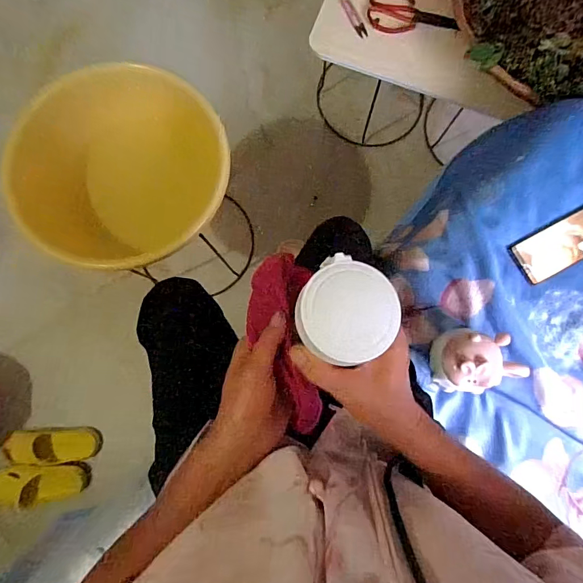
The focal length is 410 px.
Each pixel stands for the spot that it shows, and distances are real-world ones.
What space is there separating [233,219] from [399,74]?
65.6cm

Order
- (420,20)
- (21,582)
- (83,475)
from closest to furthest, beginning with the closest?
(21,582), (420,20), (83,475)

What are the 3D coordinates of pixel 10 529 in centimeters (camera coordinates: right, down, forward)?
(-74.2, 63.4, 116.5)

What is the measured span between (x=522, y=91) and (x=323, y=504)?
80.7 cm

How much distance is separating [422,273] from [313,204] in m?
0.70

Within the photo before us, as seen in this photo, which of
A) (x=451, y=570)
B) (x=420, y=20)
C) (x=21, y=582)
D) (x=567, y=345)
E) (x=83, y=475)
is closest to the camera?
(x=451, y=570)

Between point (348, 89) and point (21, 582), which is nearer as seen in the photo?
point (21, 582)

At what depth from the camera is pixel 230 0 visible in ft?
4.32

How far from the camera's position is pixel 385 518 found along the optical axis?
0.969 ft

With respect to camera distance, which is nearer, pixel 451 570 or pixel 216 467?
pixel 451 570

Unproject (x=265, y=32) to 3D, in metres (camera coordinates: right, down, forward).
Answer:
(-0.074, -0.826, 1.289)

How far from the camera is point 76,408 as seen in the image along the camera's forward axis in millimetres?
1259

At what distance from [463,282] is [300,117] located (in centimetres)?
88.7

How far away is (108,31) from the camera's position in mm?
1491

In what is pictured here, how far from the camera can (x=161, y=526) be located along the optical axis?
1.202 feet

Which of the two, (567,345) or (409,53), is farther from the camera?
(409,53)

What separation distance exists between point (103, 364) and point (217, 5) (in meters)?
1.20

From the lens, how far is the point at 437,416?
619 mm

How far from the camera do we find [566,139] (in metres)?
0.64

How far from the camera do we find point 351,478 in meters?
0.34

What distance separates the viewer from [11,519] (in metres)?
1.15

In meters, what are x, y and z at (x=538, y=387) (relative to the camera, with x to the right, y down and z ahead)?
(0.385, 0.148, 0.607)

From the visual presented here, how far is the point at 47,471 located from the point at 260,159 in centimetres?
108.5
